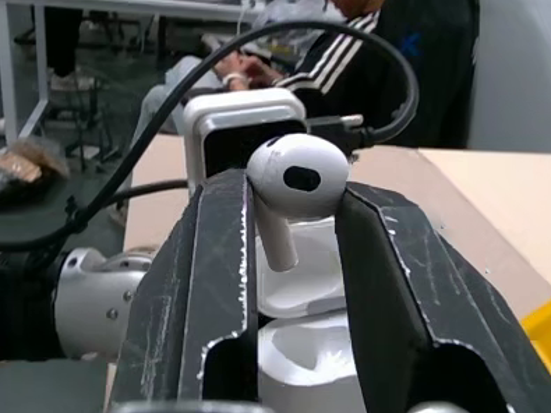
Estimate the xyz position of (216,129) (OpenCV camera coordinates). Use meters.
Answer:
(-0.021, -0.029, 0.199)

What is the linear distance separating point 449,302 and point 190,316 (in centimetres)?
3.0

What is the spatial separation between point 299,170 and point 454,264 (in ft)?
0.12

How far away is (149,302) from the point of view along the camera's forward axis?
64mm

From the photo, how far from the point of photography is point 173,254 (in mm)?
71

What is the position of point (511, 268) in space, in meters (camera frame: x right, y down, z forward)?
(0.228, 0.059, 0.547)

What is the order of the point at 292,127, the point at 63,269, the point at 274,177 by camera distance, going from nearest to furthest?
the point at 274,177 → the point at 292,127 → the point at 63,269

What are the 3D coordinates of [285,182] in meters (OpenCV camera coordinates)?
(0.002, -0.005, 0.098)

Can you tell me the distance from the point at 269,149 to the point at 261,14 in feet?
5.83

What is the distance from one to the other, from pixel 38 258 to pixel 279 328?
0.15 m

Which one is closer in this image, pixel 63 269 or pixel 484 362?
pixel 484 362

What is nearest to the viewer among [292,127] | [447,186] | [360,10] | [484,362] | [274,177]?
[484,362]

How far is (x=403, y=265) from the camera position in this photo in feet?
0.23

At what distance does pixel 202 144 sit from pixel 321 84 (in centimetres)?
97.0

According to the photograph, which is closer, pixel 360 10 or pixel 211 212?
pixel 211 212

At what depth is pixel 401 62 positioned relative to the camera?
11.46 inches

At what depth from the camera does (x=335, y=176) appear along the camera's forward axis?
99 mm

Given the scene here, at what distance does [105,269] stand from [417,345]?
24.3cm

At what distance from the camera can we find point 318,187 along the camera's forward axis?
3.87 inches

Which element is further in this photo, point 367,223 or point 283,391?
point 283,391

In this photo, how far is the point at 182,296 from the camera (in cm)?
6.4

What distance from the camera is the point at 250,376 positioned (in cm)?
6.2

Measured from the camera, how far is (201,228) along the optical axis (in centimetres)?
7.4
